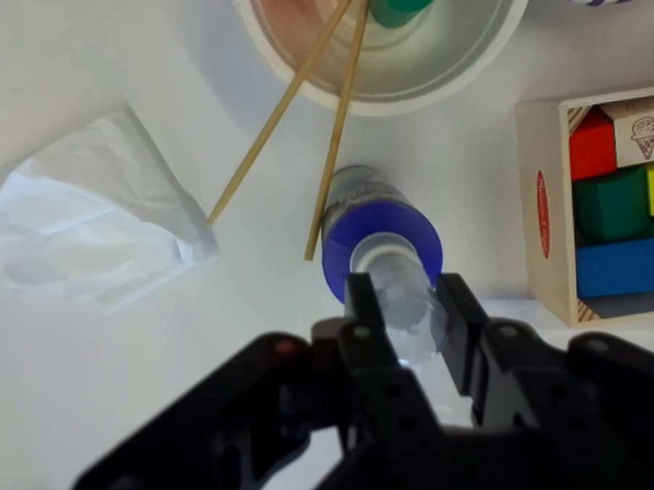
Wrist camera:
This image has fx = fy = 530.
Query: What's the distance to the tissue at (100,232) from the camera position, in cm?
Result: Approx. 34.8 cm
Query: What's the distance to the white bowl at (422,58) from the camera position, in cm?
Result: Approx. 32.0 cm
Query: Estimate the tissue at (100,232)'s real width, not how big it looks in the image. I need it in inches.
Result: Approx. 5.1 in
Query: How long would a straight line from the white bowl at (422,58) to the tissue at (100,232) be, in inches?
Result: Approx. 9.1 in
